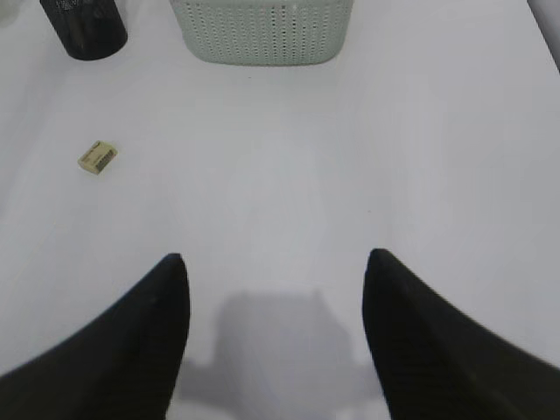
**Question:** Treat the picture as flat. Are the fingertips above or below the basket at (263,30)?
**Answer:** below

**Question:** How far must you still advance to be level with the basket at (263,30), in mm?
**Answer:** 408

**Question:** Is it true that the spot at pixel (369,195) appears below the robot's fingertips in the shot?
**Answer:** no

